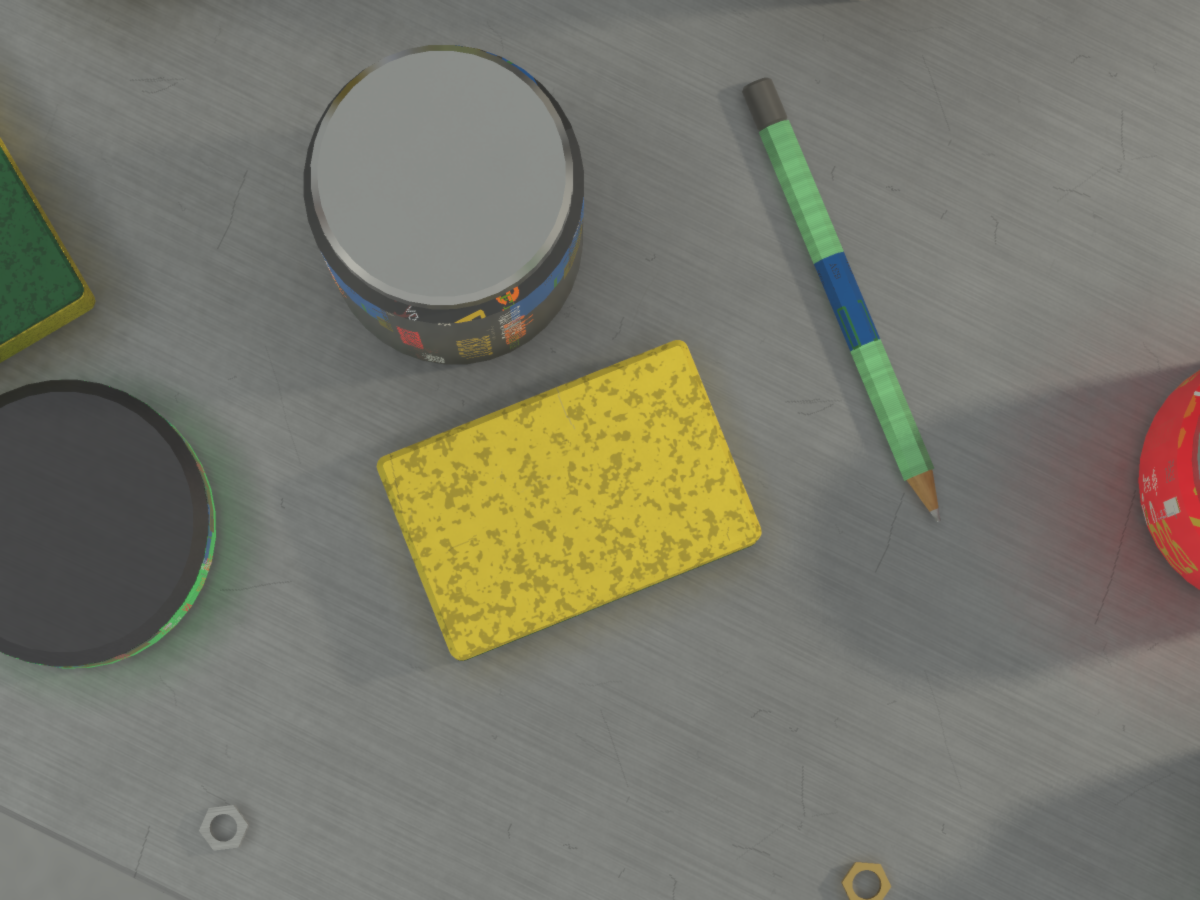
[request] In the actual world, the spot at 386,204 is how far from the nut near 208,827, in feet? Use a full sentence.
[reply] A string stretched from the spot at 386,204 to the nut near 208,827 would measure 0.7 ft.
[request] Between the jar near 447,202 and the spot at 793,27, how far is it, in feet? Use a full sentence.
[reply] The segment joining the spot at 793,27 and the jar near 447,202 has a length of 0.6 ft.
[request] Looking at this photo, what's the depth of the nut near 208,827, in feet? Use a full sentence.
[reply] The camera is separated from the nut near 208,827 by 4.1 ft.
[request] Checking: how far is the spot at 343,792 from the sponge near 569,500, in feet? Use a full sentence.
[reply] Measured in 3D, the distance from the spot at 343,792 to the sponge near 569,500 is 0.4 ft.
